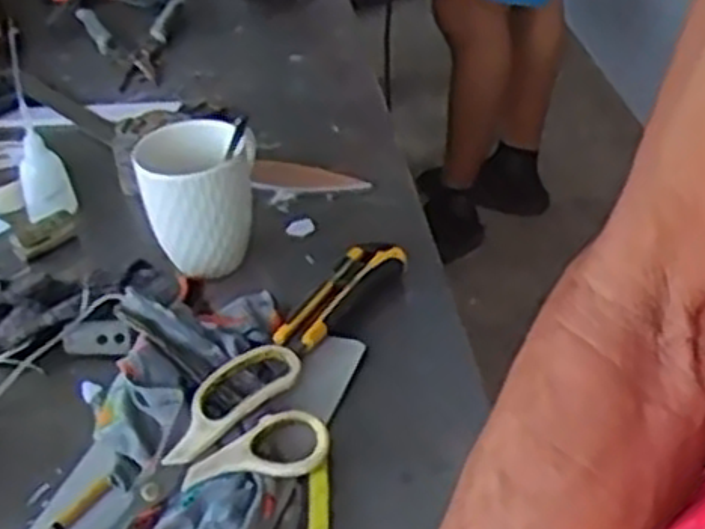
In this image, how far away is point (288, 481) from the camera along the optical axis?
0.61 m

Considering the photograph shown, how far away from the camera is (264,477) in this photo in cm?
60.4

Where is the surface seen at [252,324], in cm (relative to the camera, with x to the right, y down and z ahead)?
(-7.0, 4.2, 71.8)

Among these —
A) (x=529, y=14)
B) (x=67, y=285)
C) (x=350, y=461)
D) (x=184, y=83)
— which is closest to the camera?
(x=350, y=461)

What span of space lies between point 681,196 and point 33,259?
0.61 m

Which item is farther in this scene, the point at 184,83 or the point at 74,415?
the point at 184,83

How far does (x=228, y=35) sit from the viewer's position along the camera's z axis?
1198 millimetres

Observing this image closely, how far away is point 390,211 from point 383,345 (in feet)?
0.61

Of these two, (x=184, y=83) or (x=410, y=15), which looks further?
(x=410, y=15)

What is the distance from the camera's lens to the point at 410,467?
62.3 centimetres

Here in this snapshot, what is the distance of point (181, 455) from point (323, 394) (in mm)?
107

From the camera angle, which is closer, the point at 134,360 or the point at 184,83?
the point at 134,360

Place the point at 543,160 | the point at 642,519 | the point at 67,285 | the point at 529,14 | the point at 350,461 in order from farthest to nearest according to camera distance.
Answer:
the point at 543,160 > the point at 529,14 > the point at 67,285 > the point at 350,461 > the point at 642,519

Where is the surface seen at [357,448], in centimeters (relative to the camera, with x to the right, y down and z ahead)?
(0.3, 11.5, 63.8)

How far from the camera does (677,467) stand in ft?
1.22

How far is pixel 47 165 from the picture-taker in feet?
2.74

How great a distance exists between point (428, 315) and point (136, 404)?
22.3 centimetres

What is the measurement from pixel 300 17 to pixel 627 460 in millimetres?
968

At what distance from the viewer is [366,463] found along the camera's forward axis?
62.6 centimetres

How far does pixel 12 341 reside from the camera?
0.72 meters

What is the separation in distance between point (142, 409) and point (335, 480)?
0.412 feet

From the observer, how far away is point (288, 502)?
605 mm

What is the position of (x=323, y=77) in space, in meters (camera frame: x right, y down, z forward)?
(-0.032, -0.203, 1.122)
